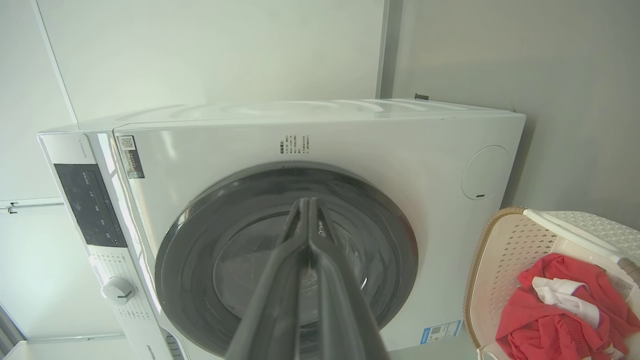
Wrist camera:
Range to pixel [424, 91]? approx. 32.0 in
Say the depth of pixel [454, 210]. approx. 19.3 in
How far off is pixel [143, 300] from whoever took this picture? approx. 20.5 in
In terms of distance from the camera, does pixel [561, 293] exceed pixel [101, 99]? nope
Compared with pixel [594, 99], is pixel [424, 273] closer to the camera? nope
How far off is pixel [424, 91] from pixel [143, 300]? approx. 38.1 in
